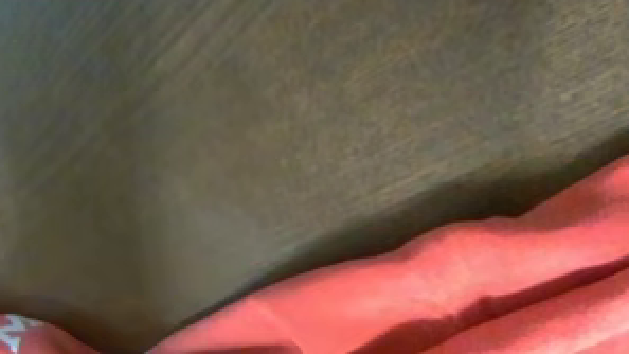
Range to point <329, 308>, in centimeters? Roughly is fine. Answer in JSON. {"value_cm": 23}
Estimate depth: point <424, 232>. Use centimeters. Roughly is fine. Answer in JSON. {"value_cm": 21}
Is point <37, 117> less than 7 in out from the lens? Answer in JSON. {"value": false}
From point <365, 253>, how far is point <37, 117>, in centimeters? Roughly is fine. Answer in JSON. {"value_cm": 18}
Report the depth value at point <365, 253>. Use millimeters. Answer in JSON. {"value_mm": 226}
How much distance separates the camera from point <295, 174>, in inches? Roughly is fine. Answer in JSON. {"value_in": 9}
